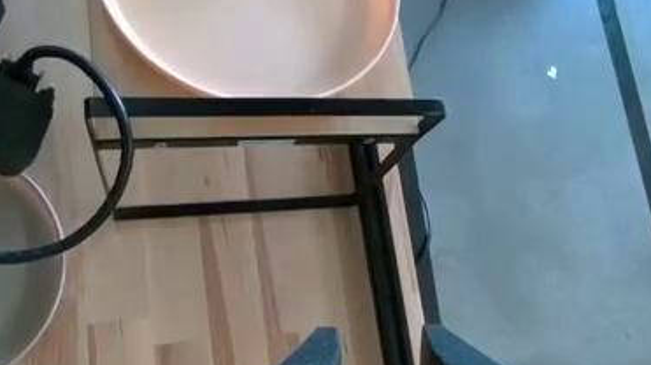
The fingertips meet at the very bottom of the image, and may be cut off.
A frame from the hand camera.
(1) How far do I shift left or right to line up with the beige plate seen at (258, 14)? Report lengths in inches. Reply in plain English.
Solution: Relative to the jaws, the side-to-side position of the beige plate seen at (258, 14) is 2.2 inches to the left.
(2) For pointing straight at the beige plate seen at (258, 14), is the needed shift up or down in the camera frame? Reply in plain English.
Solution: As shown by the wrist cam, the gripper reaches the beige plate seen at (258, 14) in aim by moving up.
(3) Suppose you drive the end effector forward by 17 inches. Would you still come up short of the beige plate seen at (258, 14)?
Solution: no
